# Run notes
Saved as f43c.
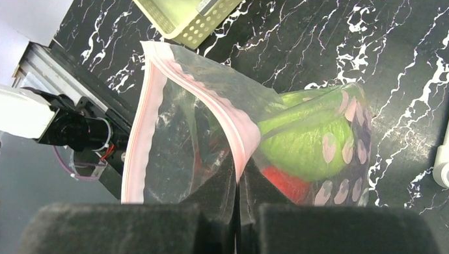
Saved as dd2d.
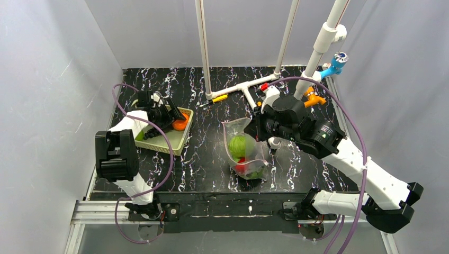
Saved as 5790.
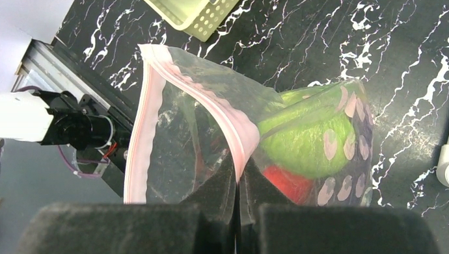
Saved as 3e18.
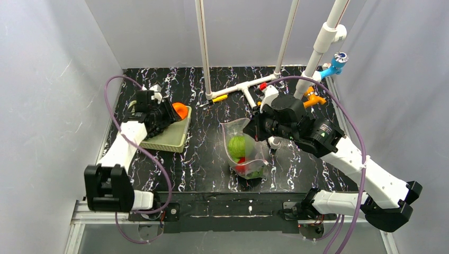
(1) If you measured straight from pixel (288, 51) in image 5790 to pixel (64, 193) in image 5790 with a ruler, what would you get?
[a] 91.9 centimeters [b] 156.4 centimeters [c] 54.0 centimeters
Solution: c
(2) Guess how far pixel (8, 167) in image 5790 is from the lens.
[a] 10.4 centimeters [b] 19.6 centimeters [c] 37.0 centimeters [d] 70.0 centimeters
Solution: d
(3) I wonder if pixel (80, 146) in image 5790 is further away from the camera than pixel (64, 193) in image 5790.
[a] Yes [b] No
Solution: b
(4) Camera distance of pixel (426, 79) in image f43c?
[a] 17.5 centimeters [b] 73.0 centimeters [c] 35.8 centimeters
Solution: c
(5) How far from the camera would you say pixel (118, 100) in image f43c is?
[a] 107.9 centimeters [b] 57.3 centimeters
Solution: b
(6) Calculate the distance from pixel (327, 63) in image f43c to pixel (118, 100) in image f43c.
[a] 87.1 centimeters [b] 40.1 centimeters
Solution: b
